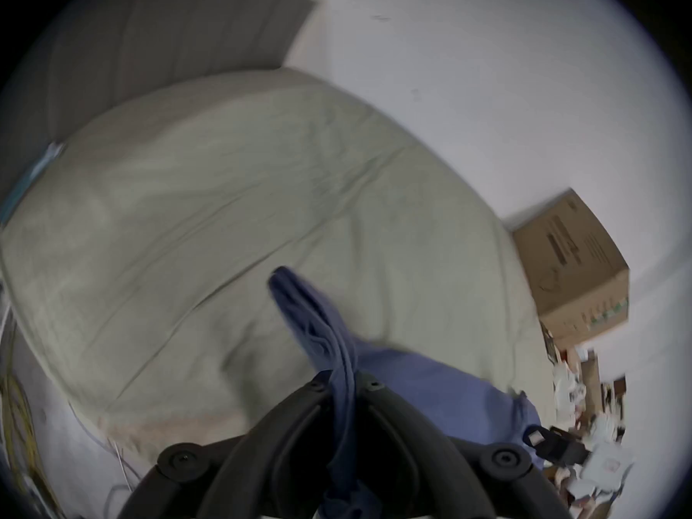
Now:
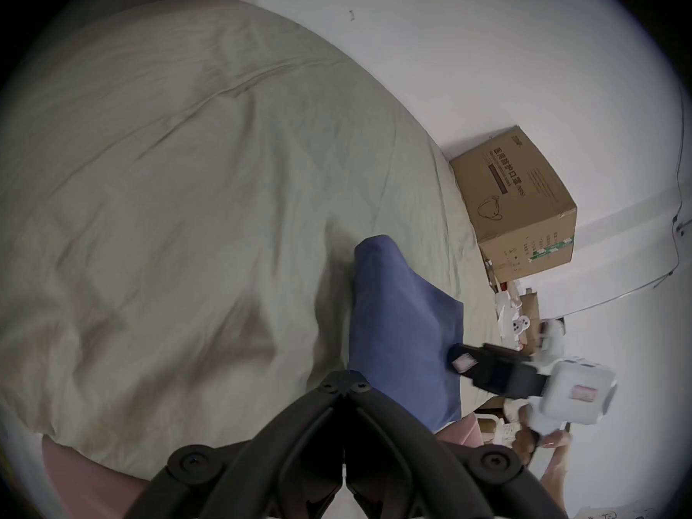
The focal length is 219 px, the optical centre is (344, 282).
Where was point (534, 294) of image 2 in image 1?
[595, 358]
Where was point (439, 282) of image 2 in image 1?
[496, 372]
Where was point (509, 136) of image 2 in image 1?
[565, 201]
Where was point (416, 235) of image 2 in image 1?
[480, 329]
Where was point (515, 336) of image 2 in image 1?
[571, 406]
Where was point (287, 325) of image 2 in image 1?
hidden
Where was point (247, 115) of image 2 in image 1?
[354, 238]
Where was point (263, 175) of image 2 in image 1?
[372, 298]
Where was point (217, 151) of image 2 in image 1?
[339, 278]
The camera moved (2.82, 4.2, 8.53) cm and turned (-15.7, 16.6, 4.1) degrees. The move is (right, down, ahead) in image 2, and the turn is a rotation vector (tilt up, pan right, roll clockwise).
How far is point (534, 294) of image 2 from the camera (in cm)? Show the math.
In image 1: (595, 358)
Lens distortion: too large to triangulate
Depth by eye: about 138.2 cm
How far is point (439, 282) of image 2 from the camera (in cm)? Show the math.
In image 1: (496, 372)
Lens distortion: too large to triangulate
Depth by eye: about 36.3 cm
